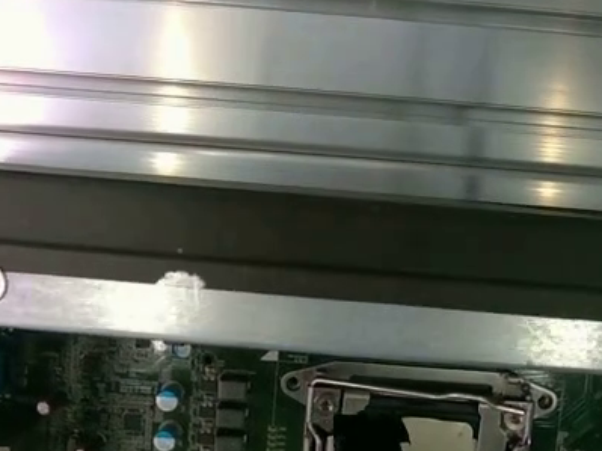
depth gap pixel <365, 88> vs pixel <127, 332> - 17.1 cm
distance pixel <365, 88> to pixel <598, 385> - 14.9 cm
pixel <127, 332> distance from pixel <469, 61> - 20.8 cm
nearer of pixel <507, 217> and pixel <159, 412> - Pixel <507, 217>
pixel <171, 136> observed depth - 24.9 cm
sensor-to-pixel <598, 385> distance - 22.4 cm
pixel <469, 61> z distance from camera - 24.2 cm
